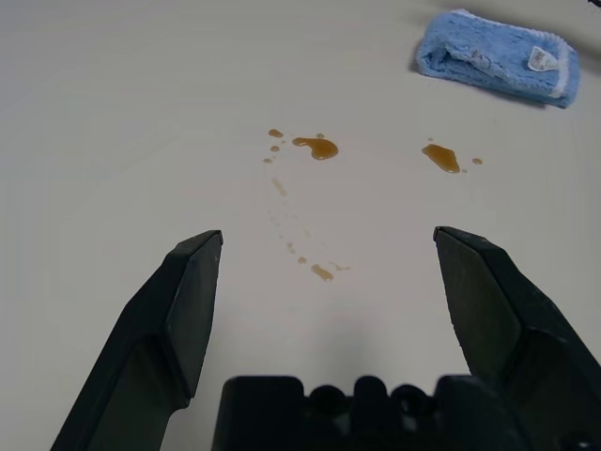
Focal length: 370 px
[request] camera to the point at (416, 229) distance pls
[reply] 247 millimetres
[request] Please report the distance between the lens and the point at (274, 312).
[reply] 200 millimetres
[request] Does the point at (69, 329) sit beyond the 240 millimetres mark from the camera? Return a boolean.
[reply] false
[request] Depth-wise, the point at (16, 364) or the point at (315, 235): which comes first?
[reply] the point at (16, 364)
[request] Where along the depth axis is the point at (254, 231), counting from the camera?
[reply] 235 millimetres
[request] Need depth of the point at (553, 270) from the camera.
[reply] 233 millimetres
